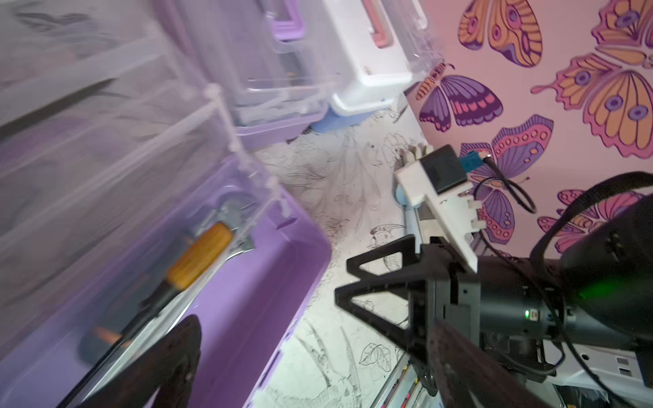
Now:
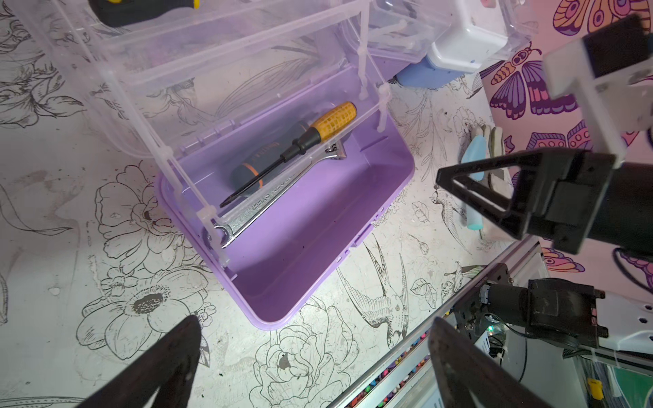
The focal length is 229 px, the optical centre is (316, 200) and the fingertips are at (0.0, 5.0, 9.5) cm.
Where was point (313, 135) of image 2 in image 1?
[166, 291]
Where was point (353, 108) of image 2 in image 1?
[225, 230]
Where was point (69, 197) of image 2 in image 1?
out of view
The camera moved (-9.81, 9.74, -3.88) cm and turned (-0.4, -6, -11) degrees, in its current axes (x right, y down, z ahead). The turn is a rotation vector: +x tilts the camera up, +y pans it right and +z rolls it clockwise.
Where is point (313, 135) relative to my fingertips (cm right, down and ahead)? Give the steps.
Match in image 1: (166, 291)
Lens distortion: small
Corrected for the turn = (166, 291) rotated by (0.4, 6, 11) degrees = (185, 257)
Shift in x = 185 - 313 = -128 px
Pixels from centre = 185 - 316 = -131 px
Depth = (focal length × move right - pixels from centre × move ahead) / shift = (229 × (-9.81) - (-131) × (-3.88)) / (-128) = (-2246.49 - 508.28) / (-128) = -2754.77 / (-128) = 21.5 cm
Right of the camera ≈ -0.3 cm
Down from the camera ≈ -5.8 cm
From the fingertips = (right, down, depth) - fingertips = (-0.3, -5.8, 21.5) - (0.0, 5.0, 9.5) = (-0.3, -10.8, 12.0) cm
Is that point where the fingertips would close? no
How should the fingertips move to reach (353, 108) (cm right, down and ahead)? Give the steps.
Match in image 1: (225, 230)
Lens distortion: small
Corrected for the turn = (225, 230) rotated by (0.4, 6, 11) degrees = (248, 212)
Shift in x = 248 - 353 = -105 px
Pixels from centre = 248 - 316 = -68 px
Depth = (focal length × move right - pixels from centre × move ahead) / shift = (229 × (-9.81) - (-68) × (-3.88)) / (-105) = (-2246.49 - 263.84) / (-105) = -2510.33 / (-105) = 23.9 cm
Right of the camera ≈ 3.9 cm
Down from the camera ≈ -9.0 cm
From the fingertips = (right, down, depth) - fingertips = (3.9, -9.0, 23.9) - (0.0, 5.0, 9.5) = (3.9, -14.0, 14.4) cm
Is that point where the fingertips would close? no
